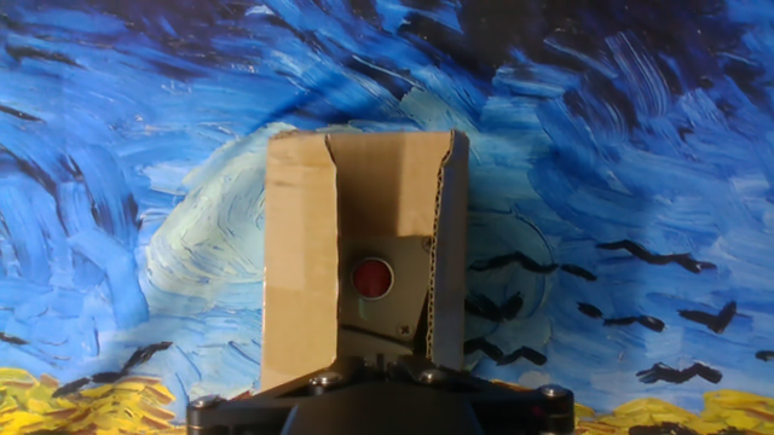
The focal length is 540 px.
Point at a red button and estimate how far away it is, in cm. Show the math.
Pixel: (371, 273)
Edges: (352, 279), (392, 279)
Span in pixels = 392 - 352 = 40 px
Real span ≈ 2.5 cm
Depth = focal length * real span / span in pixels = 540 * 2.5 / 40 = 33.8 cm
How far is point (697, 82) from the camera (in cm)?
42.7
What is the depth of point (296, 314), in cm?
27.9
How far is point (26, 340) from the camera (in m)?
0.429
